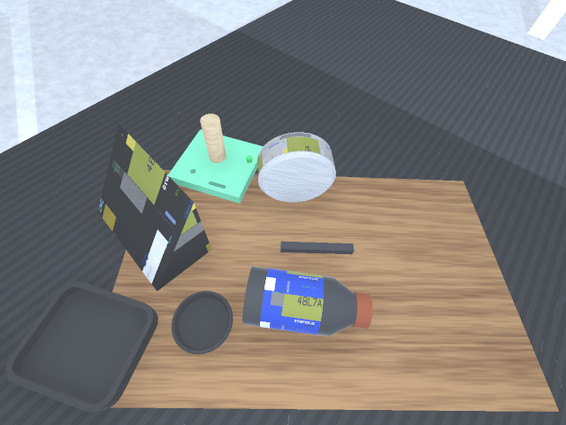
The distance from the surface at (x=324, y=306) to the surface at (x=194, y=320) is 12.5 centimetres.
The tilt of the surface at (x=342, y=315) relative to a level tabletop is 44 degrees.
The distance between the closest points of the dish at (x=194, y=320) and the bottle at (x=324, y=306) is 1.1 centimetres.
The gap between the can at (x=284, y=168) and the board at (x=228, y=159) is 1.8 centimetres.
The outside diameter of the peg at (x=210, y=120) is 2.1 centimetres.
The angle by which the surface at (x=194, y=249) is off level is 90 degrees.
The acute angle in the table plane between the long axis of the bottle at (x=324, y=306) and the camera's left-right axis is 7 degrees.
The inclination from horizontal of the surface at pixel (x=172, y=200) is 54 degrees.
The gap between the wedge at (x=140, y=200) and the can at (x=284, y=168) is 7.8 centimetres.
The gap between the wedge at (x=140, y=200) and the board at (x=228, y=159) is 1.7 centimetres.
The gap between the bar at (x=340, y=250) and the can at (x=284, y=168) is 5.3 centimetres.
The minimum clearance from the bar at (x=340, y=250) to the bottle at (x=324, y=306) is 3.4 centimetres.
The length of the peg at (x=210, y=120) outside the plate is 5.8 centimetres.
